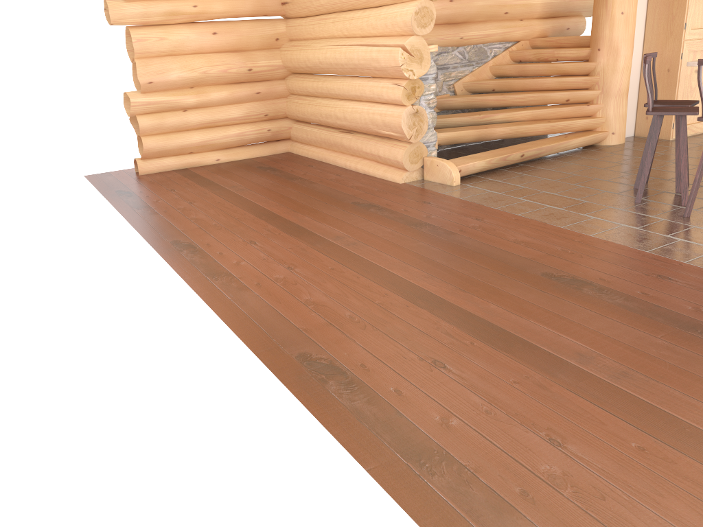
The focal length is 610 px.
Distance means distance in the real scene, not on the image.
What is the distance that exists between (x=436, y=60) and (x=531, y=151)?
1.96m

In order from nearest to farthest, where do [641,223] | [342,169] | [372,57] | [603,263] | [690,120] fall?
[603,263], [641,223], [372,57], [342,169], [690,120]

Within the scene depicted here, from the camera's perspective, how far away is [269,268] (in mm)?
4789

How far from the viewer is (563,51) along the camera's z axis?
8.58 metres

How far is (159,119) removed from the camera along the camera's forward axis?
8.53m

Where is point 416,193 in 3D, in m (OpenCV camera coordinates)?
(0.71, -0.76, 6.68)

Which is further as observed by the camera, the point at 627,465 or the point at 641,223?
the point at 641,223

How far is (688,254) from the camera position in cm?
450

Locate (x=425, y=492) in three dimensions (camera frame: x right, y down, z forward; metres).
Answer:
(0.29, 0.89, 2.37)

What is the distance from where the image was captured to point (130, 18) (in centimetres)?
800

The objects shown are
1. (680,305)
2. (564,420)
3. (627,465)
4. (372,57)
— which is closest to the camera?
(627,465)

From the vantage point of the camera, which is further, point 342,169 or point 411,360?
point 342,169

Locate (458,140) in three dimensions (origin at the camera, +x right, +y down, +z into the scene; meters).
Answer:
(1.35, -1.54, 7.63)

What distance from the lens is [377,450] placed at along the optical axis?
8.61ft

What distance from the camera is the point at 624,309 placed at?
3737 millimetres

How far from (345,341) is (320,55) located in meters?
5.46

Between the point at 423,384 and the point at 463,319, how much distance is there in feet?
2.56

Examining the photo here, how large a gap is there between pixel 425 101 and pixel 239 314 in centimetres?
409

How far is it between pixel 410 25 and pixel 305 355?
442 cm

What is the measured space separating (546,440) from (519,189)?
4355 mm

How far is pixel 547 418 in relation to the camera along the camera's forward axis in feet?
9.06

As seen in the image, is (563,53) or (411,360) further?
(563,53)

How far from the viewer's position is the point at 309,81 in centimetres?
866
